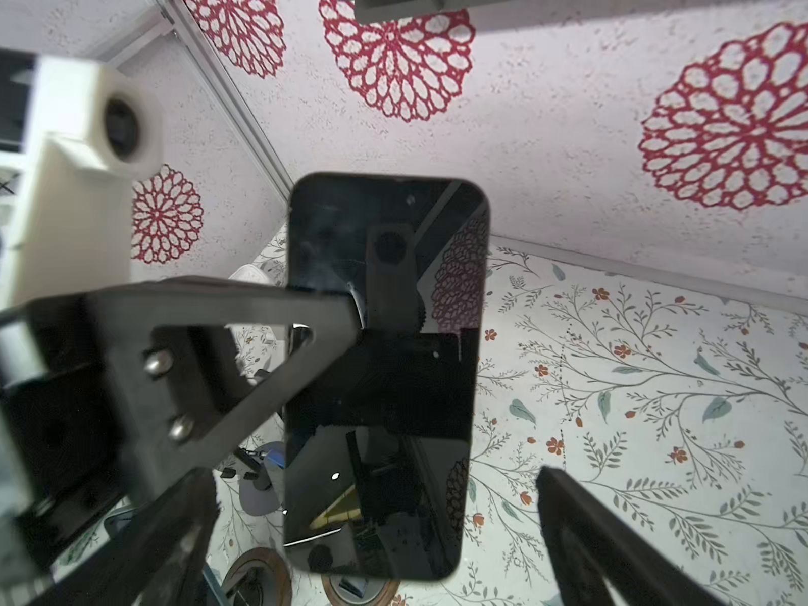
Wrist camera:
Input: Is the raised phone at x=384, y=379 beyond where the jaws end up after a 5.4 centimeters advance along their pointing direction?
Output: no
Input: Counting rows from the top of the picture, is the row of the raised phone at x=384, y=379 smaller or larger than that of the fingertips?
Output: smaller
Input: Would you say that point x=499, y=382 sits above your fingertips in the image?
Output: yes
